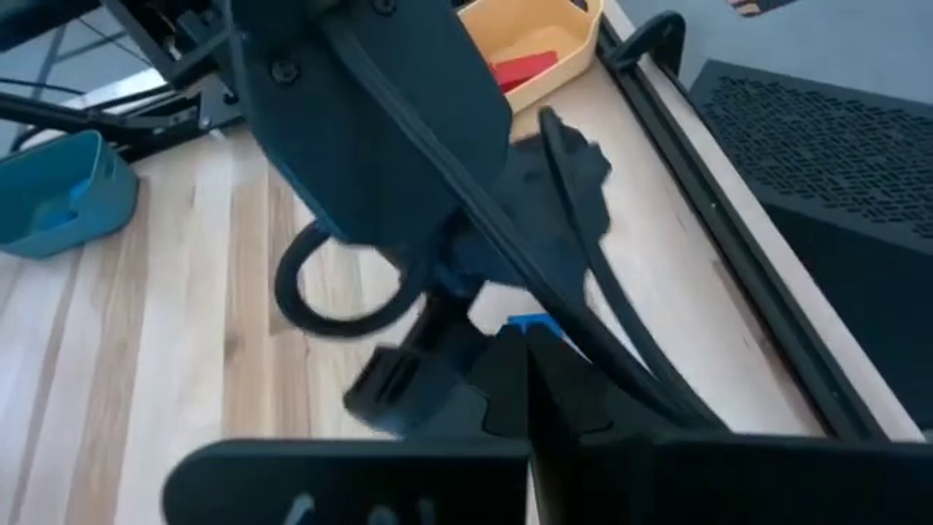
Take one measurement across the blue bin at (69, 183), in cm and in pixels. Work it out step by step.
Physical size ≈ 12.0 cm
Opposite edges: (42, 144), (80, 244)
Size in the image = sqrt((80 - 42)^2 + (244 - 144)^2) = 107 px
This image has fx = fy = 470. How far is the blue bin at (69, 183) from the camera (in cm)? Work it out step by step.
Distance from the camera = focal length * physical size / size in the image = 470 * 12.0 / 107 = 52.7 cm
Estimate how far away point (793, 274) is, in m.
0.310
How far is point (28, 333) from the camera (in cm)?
46.7
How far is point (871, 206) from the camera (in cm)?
60.2
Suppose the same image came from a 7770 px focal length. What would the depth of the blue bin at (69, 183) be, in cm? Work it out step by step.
Distance from the camera = focal length * physical size / size in the image = 7770 * 12.0 / 107 = 871.4 cm
